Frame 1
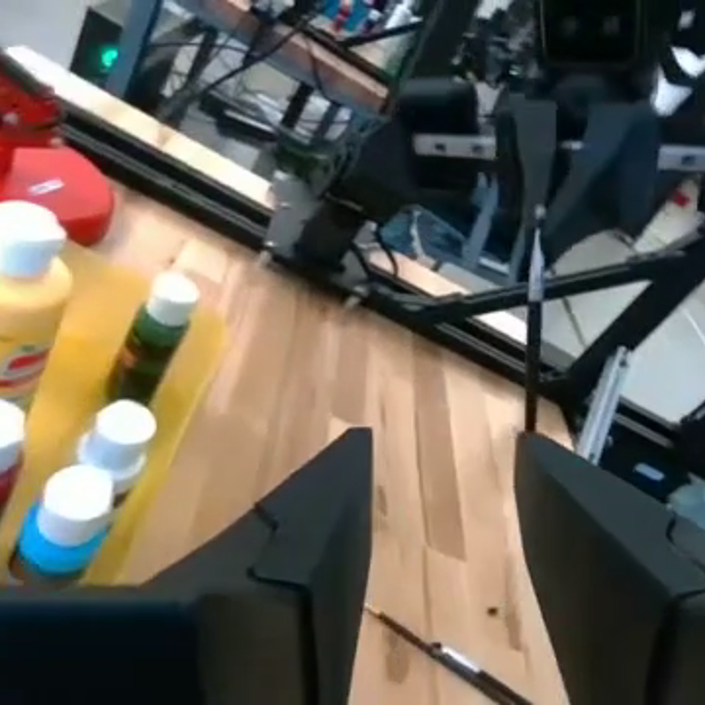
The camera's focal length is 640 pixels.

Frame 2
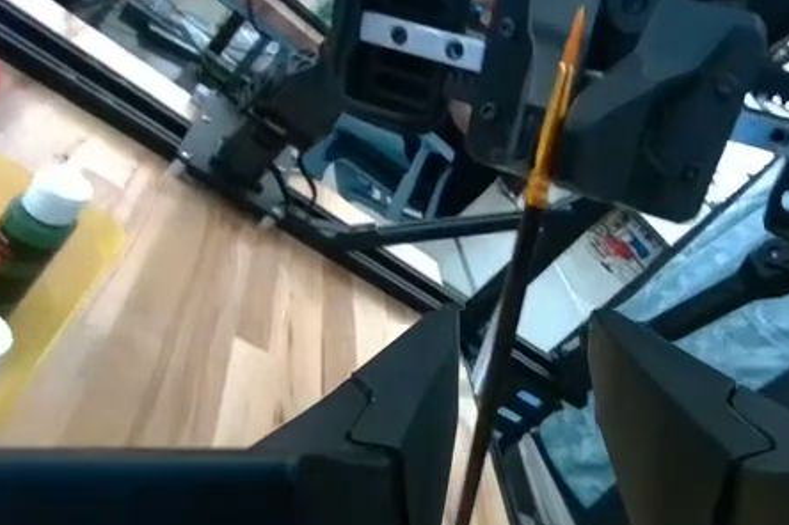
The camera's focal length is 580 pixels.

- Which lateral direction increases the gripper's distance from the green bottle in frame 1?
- right
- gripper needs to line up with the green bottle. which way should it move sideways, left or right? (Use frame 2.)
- left
